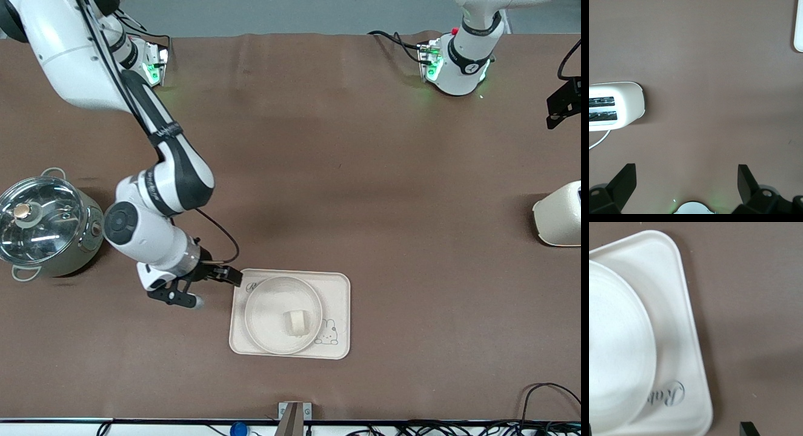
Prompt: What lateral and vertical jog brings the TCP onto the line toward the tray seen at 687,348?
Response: 1.7 cm to the right and 3.6 cm up

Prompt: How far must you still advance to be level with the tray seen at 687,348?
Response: 10.1 cm

